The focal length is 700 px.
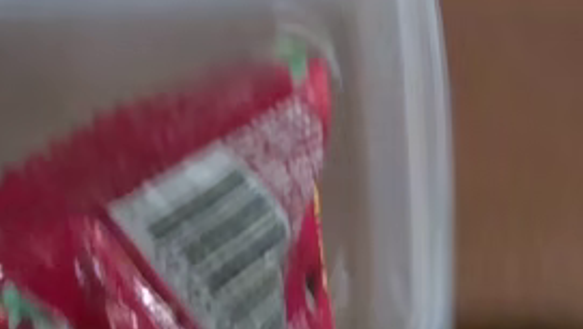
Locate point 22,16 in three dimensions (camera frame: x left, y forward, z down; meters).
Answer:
(0.130, 0.338, -0.071)

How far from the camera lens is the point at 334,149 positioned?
0.32 m

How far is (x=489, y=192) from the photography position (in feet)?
1.04

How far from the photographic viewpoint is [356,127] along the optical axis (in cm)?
32.5

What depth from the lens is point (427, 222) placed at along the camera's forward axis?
21.4cm

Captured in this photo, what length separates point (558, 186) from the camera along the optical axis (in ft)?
1.04

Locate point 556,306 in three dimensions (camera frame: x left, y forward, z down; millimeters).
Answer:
(-115, 304, 62)

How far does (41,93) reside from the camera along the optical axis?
330mm

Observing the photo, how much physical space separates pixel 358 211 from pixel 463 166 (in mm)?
53

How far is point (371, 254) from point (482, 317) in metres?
0.06

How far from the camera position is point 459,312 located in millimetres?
303

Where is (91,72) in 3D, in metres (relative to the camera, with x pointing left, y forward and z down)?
(0.095, 0.332, -0.044)

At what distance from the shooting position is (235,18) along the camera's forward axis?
0.34 meters

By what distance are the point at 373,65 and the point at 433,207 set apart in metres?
0.13

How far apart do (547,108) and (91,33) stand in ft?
0.71

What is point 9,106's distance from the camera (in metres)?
0.33
